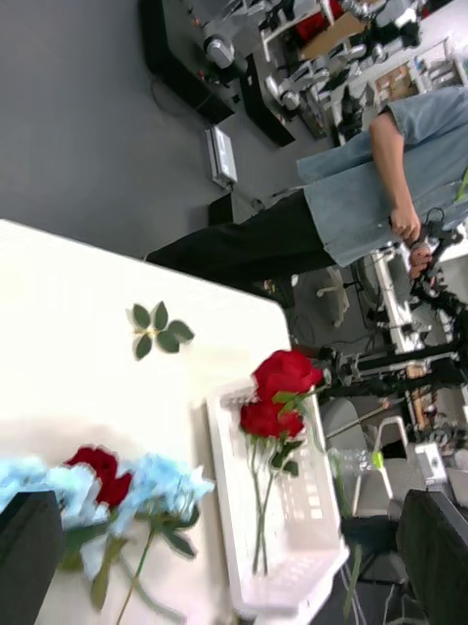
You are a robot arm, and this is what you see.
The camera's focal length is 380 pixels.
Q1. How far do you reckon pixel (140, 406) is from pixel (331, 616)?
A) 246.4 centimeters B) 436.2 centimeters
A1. A)

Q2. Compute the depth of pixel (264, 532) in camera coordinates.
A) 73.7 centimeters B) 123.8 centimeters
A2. A)

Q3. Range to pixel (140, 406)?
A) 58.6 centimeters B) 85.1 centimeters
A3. A)

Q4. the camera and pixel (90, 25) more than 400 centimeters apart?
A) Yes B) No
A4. B)

